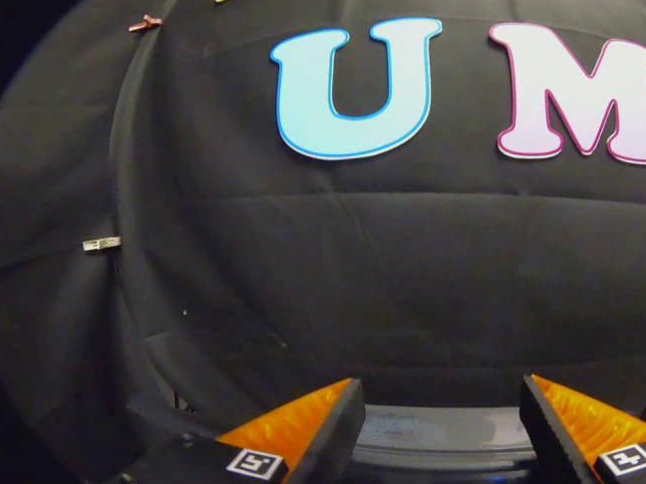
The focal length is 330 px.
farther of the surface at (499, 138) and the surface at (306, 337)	The surface at (306, 337).
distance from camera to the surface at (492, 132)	45.8 cm.
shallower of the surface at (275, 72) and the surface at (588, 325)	The surface at (588, 325).
